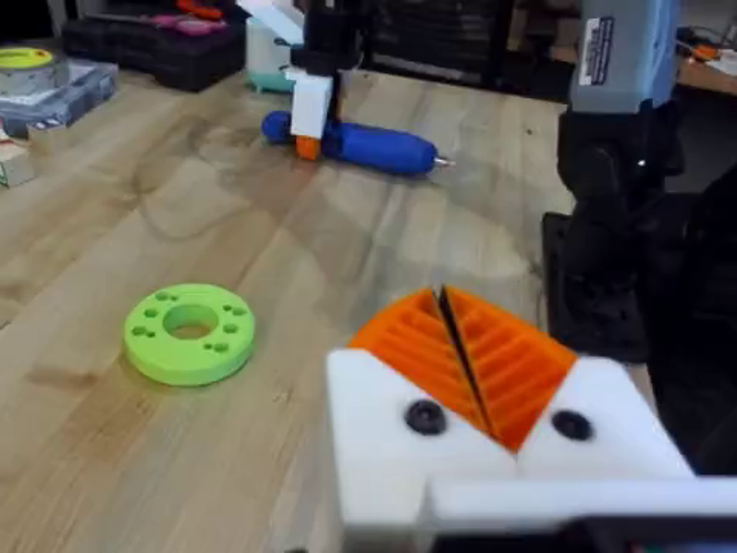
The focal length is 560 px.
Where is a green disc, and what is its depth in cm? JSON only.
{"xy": [191, 323], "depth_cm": 40.1}
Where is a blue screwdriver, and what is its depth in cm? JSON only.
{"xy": [389, 151], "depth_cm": 60.9}
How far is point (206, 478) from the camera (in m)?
0.312
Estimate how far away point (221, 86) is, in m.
0.818
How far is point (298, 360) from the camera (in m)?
0.389
